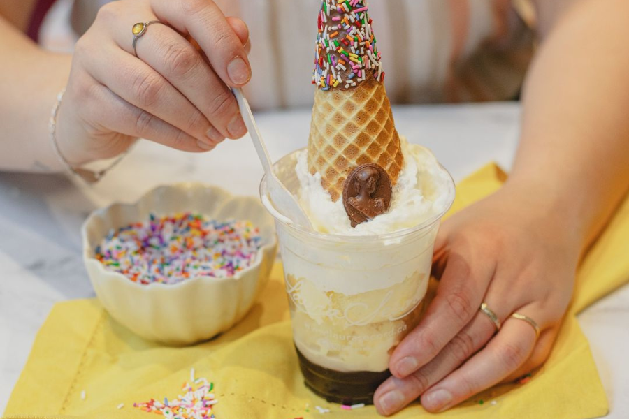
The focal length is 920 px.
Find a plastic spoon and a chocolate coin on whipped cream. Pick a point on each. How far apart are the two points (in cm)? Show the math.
Plastic spoon: at (272, 179), depth ≈ 42.1 cm
Chocolate coin on whipped cream: at (367, 193), depth ≈ 40.3 cm
Offset across the image ≈ 4.3 cm
Depth offset = 42.1 − 40.3 = 1.8 cm
Straight-line distance = √(offset across the image² + depth offset²) = √(4.3² + 1.8²) = 4.7 cm
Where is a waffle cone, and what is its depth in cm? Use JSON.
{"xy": [352, 134], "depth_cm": 41.5}
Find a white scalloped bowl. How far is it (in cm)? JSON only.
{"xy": [188, 295], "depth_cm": 47.0}
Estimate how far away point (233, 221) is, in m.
0.559
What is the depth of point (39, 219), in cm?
59.7
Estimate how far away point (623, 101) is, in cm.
57.7
